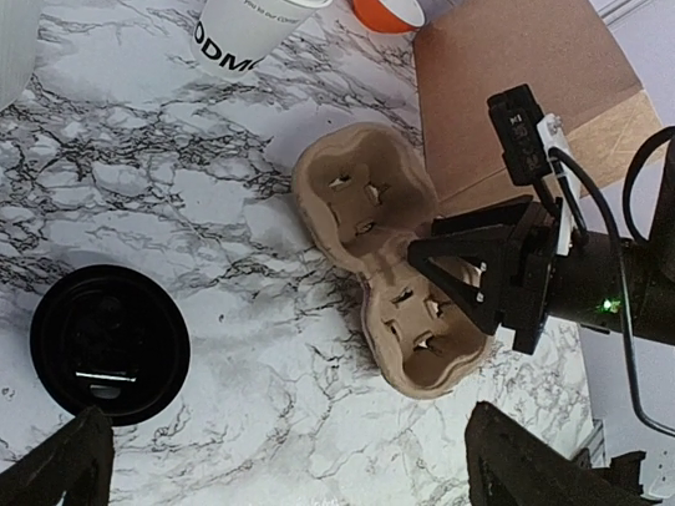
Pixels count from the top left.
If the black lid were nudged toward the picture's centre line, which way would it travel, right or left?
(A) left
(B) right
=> B
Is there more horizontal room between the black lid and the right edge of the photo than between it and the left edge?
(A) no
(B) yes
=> B
